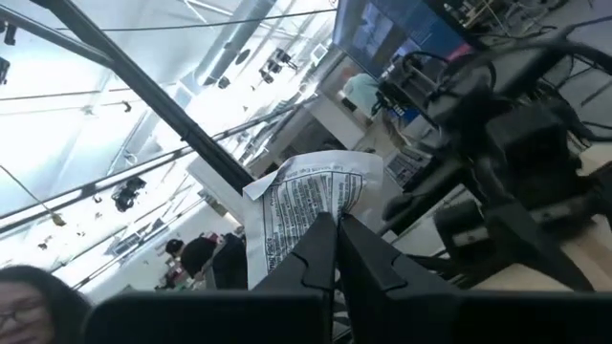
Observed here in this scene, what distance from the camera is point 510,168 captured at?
10.49 inches

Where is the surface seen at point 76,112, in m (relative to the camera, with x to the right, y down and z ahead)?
(-2.174, -0.579, 2.894)

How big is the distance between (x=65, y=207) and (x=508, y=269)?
3104 mm

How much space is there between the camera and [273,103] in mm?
4887

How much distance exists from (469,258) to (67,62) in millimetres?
3163

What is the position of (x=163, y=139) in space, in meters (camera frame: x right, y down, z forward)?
(-1.740, -0.408, 3.745)

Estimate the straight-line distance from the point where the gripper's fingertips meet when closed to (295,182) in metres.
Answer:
0.021

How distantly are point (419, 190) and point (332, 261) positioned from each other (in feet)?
3.085

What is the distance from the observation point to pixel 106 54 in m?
0.623

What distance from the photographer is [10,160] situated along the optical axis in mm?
2556

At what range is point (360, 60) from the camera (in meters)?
1.305

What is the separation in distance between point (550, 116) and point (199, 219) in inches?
174.16

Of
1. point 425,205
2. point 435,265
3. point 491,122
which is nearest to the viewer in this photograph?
point 491,122

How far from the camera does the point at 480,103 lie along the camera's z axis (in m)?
0.311

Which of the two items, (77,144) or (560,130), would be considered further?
(77,144)

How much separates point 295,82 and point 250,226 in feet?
16.506

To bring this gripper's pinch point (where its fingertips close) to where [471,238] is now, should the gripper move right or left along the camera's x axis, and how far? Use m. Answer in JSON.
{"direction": "right", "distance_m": 0.137}

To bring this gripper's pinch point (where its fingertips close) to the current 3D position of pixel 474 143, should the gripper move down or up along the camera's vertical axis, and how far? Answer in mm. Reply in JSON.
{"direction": "up", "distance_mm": 50}

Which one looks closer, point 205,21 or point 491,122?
point 491,122

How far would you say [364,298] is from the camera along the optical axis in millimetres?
71

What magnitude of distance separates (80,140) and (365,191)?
12.616 ft

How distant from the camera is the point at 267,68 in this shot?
483.7 centimetres

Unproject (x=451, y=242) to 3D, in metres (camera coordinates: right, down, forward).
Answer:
(0.134, 0.063, 0.285)

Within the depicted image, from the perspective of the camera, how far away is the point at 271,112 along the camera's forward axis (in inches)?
191.76

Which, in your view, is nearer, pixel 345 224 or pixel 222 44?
pixel 345 224

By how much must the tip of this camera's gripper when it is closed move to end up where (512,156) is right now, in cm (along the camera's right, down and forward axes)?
(16.2, -3.3, 14.9)

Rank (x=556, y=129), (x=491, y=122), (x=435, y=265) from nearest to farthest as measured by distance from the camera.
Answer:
(x=556, y=129) → (x=491, y=122) → (x=435, y=265)
